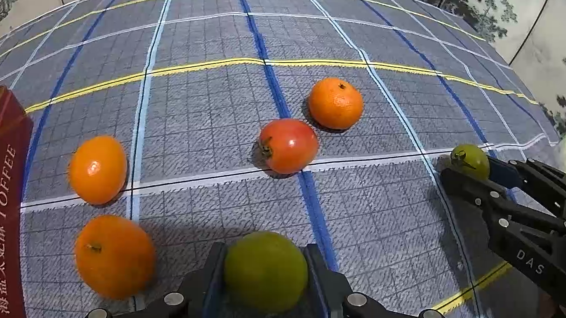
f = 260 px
To pick up the red tomato at (289, 145), how wide is it across? (Unit: centimeters)
=> ~3.3 cm
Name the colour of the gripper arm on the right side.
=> Black
Work out which of the checked cloth at (368, 226) and the green fruit at (266, 271) is closer to the camera.
=> The green fruit
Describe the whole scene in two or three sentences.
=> Several round fruits, including orange ones, a red tomato-like one and green ones, are on or above a checked cloth. Black gripper parts reach in from the bottom and right, each by a green fruit, and part of a dark red object with pale writing shows at the left edge.
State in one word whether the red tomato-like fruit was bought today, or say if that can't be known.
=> Unknown
Which sits closer to the camera, the red tomato at (289, 145) or the mandarin at (335, 103), in this frame?
=> The red tomato
